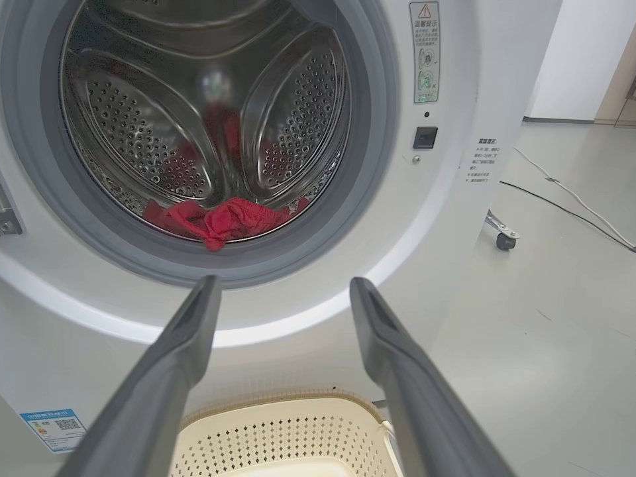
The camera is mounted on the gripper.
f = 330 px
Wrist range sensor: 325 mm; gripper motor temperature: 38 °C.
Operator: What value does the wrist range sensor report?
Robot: The wrist range sensor reports 325 mm.
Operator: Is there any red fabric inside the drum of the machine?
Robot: Yes, there is red fabric inside the drum.
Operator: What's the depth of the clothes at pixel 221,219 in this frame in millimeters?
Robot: 375
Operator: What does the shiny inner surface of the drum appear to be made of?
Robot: Polished metal
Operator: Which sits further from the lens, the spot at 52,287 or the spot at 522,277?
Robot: spot at 522,277
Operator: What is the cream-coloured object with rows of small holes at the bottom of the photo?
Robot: It is a laundry basket.
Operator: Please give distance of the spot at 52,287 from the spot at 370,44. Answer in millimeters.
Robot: 362
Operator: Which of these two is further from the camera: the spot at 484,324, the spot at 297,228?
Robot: spot at 484,324
